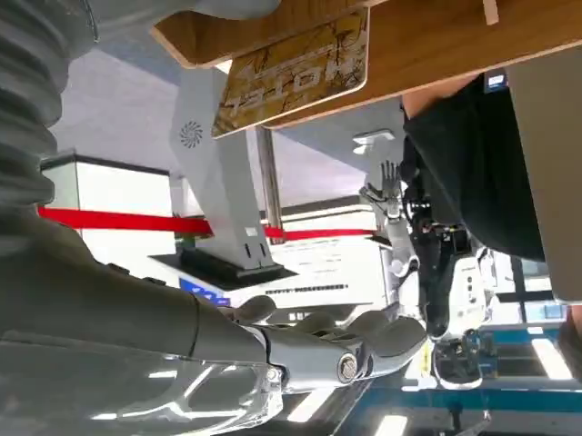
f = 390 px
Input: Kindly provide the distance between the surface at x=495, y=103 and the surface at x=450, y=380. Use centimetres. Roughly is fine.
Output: About 191 cm apart.
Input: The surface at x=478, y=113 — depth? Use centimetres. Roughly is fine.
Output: About 73 cm.
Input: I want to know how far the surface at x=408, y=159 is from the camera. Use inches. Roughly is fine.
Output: 86 in, roughly.
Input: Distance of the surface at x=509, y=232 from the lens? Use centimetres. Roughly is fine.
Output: That's 70 cm.
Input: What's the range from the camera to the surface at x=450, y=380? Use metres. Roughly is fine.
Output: Estimated at 2.16 m.
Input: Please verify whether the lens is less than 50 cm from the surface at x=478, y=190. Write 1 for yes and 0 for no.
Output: 0
